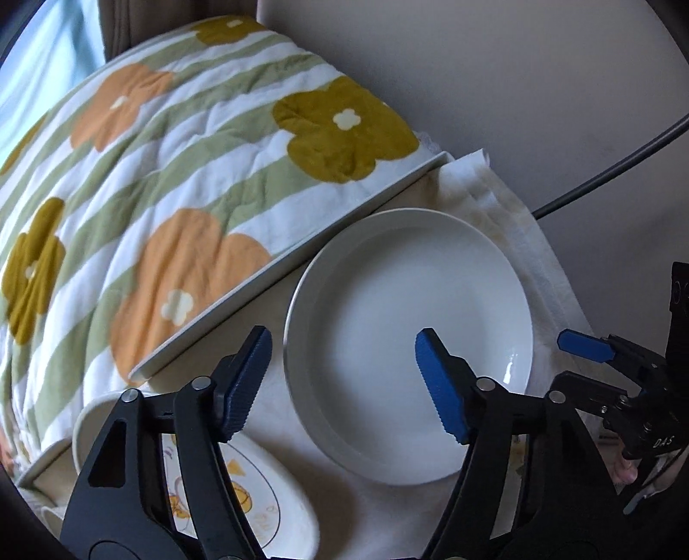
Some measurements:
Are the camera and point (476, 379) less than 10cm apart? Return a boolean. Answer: True
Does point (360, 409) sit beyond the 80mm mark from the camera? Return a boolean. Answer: True
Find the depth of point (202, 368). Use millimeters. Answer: 122mm.
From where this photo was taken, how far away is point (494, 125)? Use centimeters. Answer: 41.3cm.
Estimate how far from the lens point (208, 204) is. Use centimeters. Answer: 33.6cm.
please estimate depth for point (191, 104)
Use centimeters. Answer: 36.9cm.
